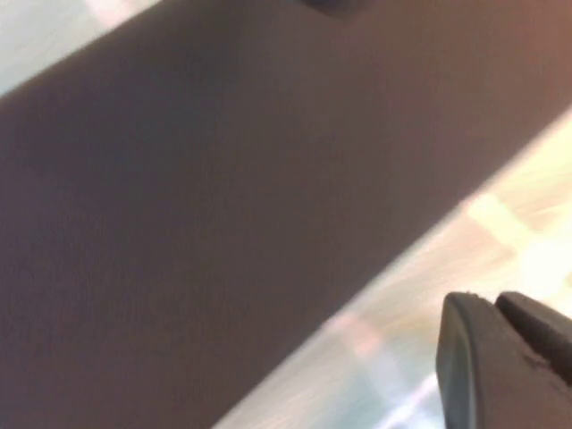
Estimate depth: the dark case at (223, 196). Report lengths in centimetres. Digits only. 14.1
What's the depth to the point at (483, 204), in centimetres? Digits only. 15.4
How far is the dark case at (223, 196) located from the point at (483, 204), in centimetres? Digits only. 7.4
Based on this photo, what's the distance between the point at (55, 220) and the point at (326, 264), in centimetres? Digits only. 6.9
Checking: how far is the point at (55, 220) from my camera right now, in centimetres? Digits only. 13.3
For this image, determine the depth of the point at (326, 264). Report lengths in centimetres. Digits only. 14.1
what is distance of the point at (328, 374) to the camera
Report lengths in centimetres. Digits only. 13.6
